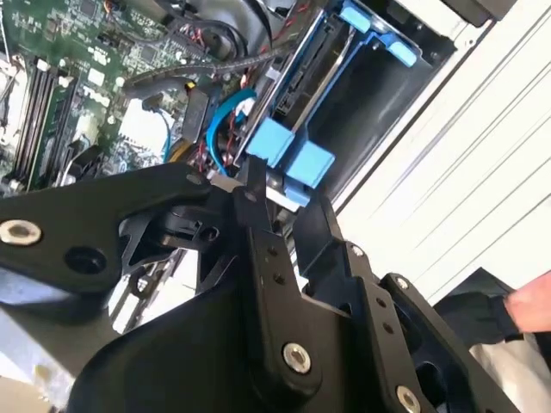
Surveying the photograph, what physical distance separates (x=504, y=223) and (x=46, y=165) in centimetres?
52.4

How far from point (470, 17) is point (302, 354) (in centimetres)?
17.6

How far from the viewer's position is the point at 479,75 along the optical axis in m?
0.33

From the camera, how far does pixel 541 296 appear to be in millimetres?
581

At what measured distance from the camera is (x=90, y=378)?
54mm

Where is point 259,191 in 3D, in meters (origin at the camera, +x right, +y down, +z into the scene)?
(-0.005, -0.005, 0.126)

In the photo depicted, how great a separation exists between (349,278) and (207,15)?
11.44 inches

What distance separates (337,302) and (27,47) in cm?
37.2

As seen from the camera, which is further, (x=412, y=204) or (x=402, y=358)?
(x=412, y=204)

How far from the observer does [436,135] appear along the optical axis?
1.169 ft

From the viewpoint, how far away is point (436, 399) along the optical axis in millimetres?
91

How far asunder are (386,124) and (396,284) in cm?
12.8

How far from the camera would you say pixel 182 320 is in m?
0.07

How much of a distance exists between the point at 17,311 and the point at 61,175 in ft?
0.94

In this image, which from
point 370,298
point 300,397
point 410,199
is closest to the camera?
point 300,397

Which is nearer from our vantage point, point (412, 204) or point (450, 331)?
point (450, 331)

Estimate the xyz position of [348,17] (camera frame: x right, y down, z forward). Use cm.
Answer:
(3.8, -9.5, 17.2)

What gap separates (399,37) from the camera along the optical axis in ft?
0.59

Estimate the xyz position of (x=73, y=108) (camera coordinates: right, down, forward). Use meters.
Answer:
(-0.204, -0.098, 0.343)

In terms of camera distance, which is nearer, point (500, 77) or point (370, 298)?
point (370, 298)

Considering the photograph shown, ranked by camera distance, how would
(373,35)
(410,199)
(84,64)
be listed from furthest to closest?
(410,199), (84,64), (373,35)

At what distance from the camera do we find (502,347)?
670 mm

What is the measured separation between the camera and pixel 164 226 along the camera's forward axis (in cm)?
10.1
